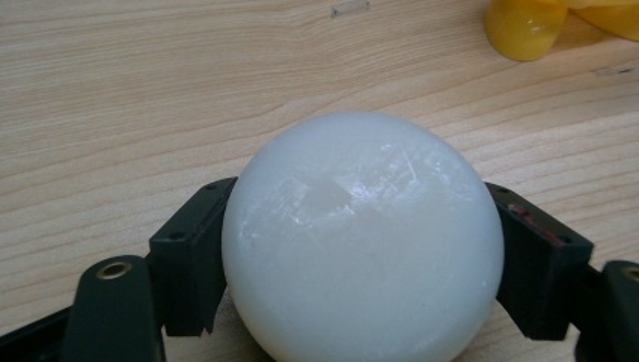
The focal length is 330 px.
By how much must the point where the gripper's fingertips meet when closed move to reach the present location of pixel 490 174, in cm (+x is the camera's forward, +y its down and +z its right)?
(1.1, -1.0, 5.5)

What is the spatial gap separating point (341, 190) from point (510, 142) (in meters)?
0.095

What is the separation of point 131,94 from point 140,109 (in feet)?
0.034

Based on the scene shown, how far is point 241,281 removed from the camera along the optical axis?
6.8 centimetres

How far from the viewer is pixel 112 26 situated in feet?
0.540

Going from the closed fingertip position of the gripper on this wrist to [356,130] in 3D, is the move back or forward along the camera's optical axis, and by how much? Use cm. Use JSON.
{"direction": "back", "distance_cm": 3.5}

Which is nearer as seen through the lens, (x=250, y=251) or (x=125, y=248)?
(x=250, y=251)

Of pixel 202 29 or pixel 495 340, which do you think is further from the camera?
pixel 202 29

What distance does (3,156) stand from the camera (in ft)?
0.422

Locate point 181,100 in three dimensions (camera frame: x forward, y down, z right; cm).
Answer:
(14.2, -3.5, -6.0)

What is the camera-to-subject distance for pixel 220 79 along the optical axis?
14.7cm

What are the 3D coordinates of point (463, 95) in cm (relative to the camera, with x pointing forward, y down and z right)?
(14.2, -3.7, 6.2)

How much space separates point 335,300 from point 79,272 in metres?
0.095

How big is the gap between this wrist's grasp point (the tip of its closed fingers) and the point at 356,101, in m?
0.050

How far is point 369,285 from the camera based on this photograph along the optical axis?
0.064 metres

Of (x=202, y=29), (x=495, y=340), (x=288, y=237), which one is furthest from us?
(x=202, y=29)

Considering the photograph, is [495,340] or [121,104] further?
[121,104]

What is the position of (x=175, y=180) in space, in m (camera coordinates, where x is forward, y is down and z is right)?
(0.124, 0.000, -0.055)

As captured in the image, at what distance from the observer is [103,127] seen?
135mm

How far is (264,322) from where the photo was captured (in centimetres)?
6.5

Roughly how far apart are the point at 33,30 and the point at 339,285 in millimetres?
201

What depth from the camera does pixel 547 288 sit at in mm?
67

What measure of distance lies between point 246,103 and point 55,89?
8.7 cm

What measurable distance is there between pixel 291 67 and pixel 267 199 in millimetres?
97

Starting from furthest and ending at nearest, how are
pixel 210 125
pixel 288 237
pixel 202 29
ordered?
pixel 202 29
pixel 210 125
pixel 288 237

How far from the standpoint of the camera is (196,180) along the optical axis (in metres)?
0.124

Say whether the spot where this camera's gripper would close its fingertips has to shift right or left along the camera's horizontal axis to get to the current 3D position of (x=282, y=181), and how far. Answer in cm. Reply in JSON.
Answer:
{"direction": "left", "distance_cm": 1.8}
